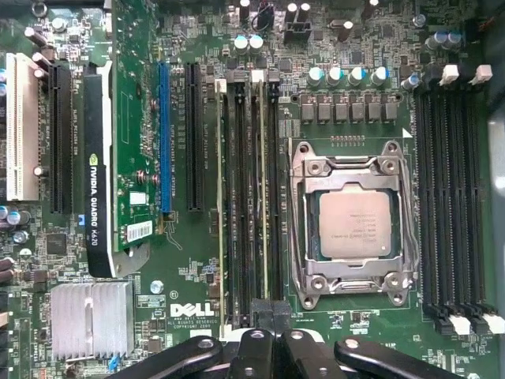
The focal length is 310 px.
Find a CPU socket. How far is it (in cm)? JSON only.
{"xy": [355, 224], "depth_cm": 18.8}
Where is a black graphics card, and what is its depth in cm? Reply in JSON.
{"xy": [98, 173], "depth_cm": 12.4}
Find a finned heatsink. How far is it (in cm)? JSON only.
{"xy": [91, 316], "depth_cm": 18.1}
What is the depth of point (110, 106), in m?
0.12
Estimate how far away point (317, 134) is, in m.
0.20
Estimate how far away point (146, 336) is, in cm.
19.1
